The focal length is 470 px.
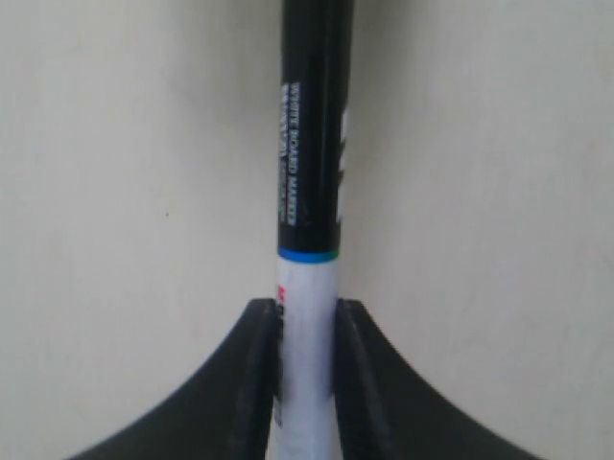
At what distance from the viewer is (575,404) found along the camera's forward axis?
0.131 metres

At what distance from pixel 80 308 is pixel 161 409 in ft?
0.437

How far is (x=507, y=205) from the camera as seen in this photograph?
0.127 meters

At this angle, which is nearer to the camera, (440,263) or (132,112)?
(440,263)

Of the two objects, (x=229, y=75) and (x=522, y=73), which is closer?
(x=522, y=73)

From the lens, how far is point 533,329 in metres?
0.131

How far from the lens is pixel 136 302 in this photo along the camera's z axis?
0.576 ft

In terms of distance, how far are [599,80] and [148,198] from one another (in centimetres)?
13.7

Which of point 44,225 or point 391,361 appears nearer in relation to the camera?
point 391,361

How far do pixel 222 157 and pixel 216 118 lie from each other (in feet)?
0.041

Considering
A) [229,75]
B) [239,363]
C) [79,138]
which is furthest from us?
[79,138]

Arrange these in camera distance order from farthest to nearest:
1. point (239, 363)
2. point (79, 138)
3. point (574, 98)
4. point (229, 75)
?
point (79, 138) > point (229, 75) > point (574, 98) > point (239, 363)

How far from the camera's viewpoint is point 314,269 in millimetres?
101

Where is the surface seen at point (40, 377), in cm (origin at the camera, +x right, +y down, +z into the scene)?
(-11.1, 7.1, 20.1)

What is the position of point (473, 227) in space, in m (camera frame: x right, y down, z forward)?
(0.046, 0.005, 0.131)

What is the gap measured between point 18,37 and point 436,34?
14.4cm

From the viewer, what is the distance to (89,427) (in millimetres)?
197

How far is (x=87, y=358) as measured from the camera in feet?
0.623

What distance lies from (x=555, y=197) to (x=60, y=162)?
162 millimetres

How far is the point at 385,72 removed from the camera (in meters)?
0.130

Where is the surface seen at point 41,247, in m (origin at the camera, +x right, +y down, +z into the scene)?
(-0.103, 0.015, 0.186)

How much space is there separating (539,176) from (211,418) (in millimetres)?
99

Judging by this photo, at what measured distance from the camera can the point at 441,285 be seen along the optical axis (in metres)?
0.137
